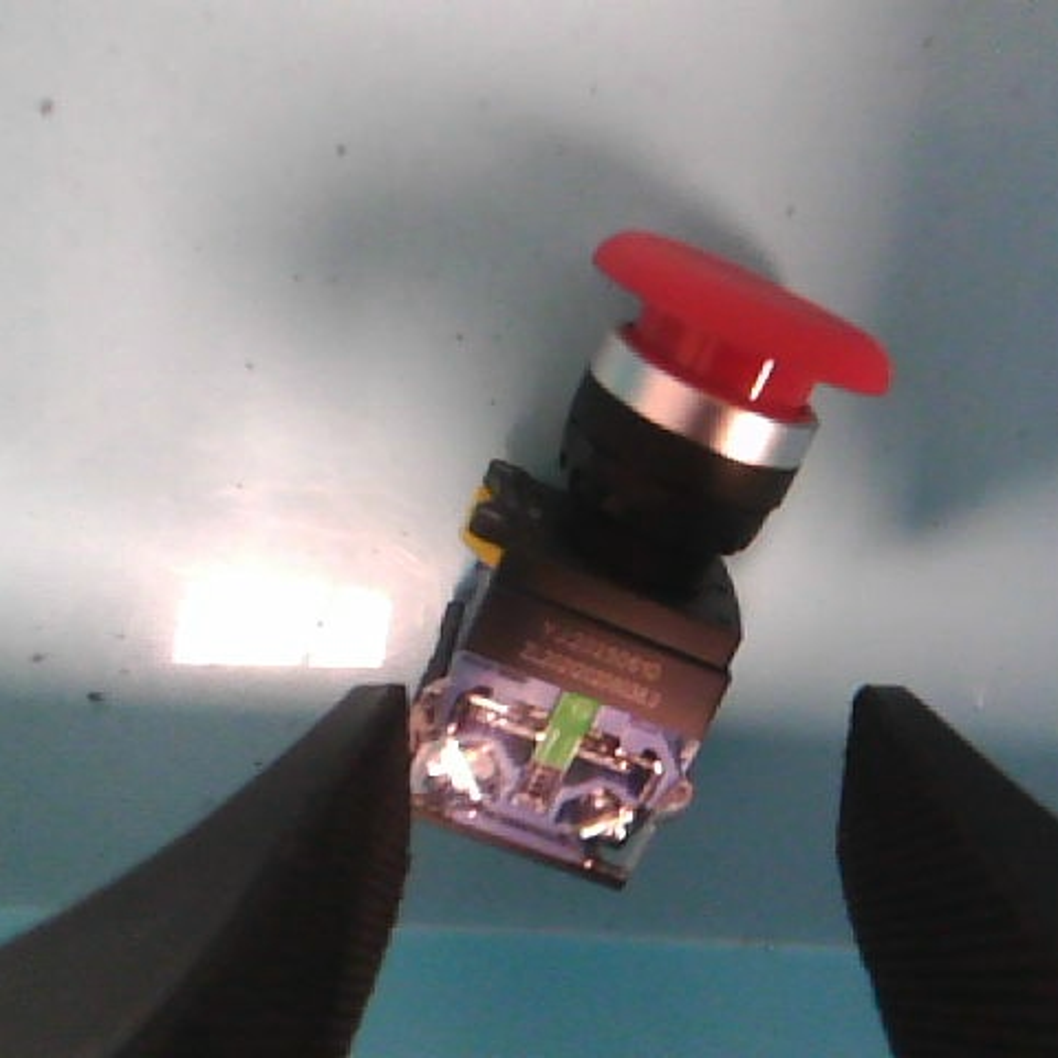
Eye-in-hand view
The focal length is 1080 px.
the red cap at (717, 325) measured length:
3.1 cm
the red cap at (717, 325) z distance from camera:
12.5 cm
